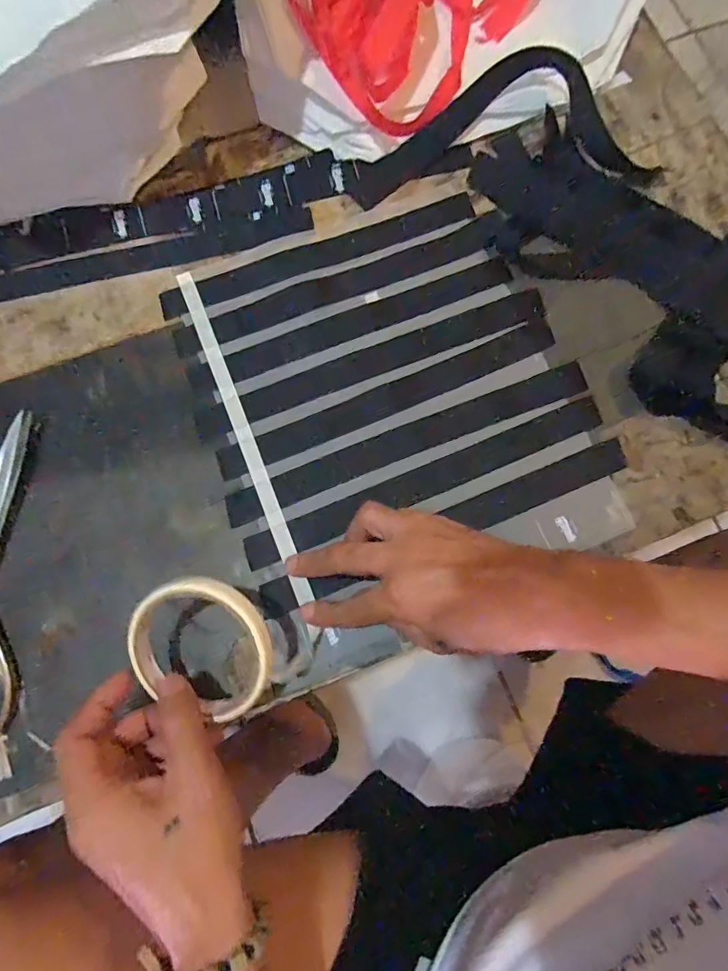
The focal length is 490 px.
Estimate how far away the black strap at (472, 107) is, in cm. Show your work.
Edges: (347, 193), (660, 167)
Actual size ≈ 26.4 cm
Size in the image = √((660 − 347)² + (193 − 167)²) = 314 px
Depth = focal length × actual size / size in the image = 490 × 26.4 / 314 = 41.2 cm
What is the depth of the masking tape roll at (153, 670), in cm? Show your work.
Edges: (127, 651), (274, 652)
Actual size ≈ 8.8 cm
Size in the image = √((274 − 127)² + (652 − 651)²) = 147 px
Depth = focal length × actual size / size in the image = 490 × 8.8 / 147 = 29.3 cm
